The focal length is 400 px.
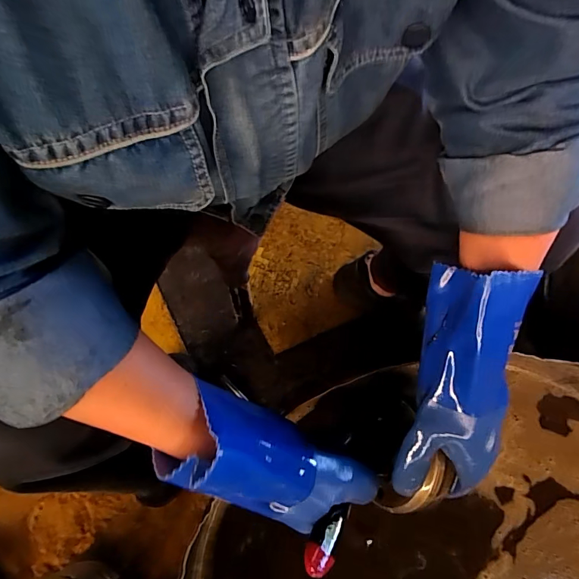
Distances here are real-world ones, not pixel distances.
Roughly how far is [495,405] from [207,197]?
28.4 centimetres

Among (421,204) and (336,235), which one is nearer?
(421,204)

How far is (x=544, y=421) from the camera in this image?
45.1cm

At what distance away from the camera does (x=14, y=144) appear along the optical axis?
180 mm

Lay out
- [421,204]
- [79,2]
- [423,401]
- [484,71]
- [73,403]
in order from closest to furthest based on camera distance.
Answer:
[79,2], [73,403], [484,71], [423,401], [421,204]

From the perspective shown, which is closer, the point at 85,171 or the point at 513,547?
the point at 85,171

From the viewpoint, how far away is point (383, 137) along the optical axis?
16.45 inches

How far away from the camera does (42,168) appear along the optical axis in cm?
19.4

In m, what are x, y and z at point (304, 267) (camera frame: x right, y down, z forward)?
(0.028, -0.037, 0.807)

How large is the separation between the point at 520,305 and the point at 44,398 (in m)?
0.345

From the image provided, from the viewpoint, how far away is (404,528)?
1.348 ft

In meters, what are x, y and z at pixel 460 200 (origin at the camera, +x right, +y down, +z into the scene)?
(0.140, -0.070, 0.349)

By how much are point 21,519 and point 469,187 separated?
815 millimetres

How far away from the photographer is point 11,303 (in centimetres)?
21.3

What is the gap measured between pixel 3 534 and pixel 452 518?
698 mm

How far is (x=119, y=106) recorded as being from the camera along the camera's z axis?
19.4 centimetres

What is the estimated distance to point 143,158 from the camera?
209 millimetres

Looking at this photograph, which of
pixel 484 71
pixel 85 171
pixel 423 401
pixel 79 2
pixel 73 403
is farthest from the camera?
pixel 423 401

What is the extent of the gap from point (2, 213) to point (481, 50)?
0.315m

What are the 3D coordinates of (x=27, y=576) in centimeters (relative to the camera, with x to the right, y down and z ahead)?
(-42.6, 46.7, 57.8)

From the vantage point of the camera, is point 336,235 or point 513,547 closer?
point 513,547

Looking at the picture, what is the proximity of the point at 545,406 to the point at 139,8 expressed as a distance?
1.692ft

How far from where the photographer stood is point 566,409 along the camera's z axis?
45.6 centimetres
